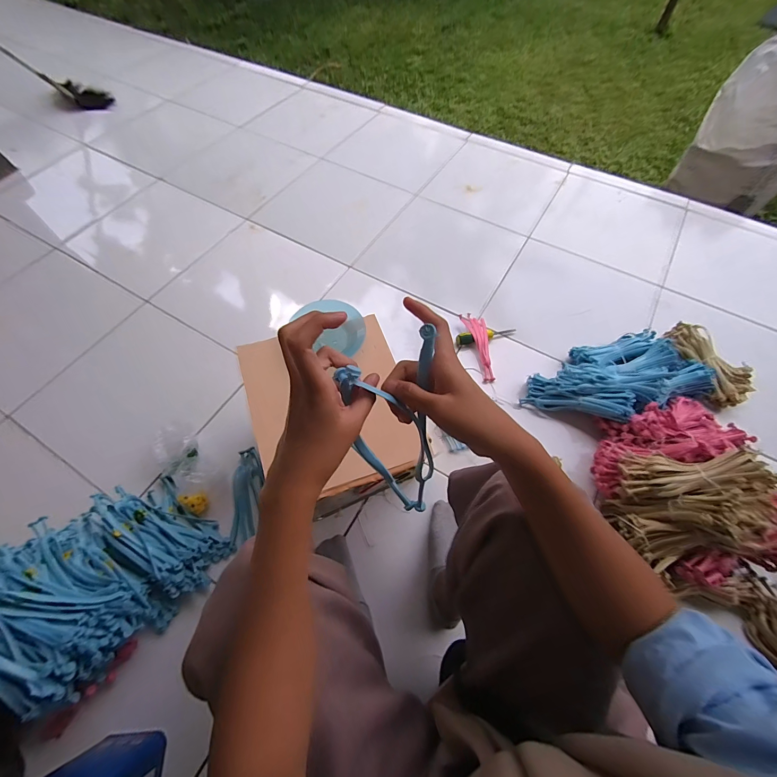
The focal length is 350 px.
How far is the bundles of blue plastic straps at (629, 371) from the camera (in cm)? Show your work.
Opposite edges: (523, 405), (703, 363)
True size ≈ 42.2 cm
Size in pixels = √((703 − 523)² + (405 − 363)²) = 185 px
Depth = focal length × true size / size in pixels = 350 × 42.2 / 185 = 79.8 cm
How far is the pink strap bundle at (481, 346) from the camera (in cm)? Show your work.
Opposite edges: (468, 313), (494, 380)
True size ≈ 18.3 cm
Size in pixels = √((494 − 468)² + (380 − 313)²) = 72 px
Depth = focal length × true size / size in pixels = 350 × 18.3 / 72 = 89.0 cm
